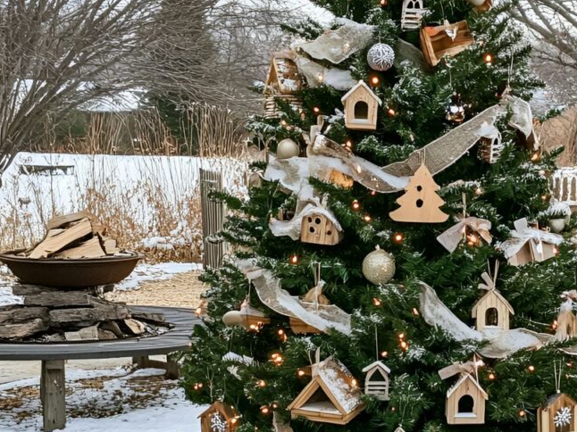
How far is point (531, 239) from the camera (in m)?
3.297
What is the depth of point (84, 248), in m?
6.344
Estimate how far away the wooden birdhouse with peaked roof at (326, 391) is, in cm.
311.7
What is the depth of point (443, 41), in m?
3.359
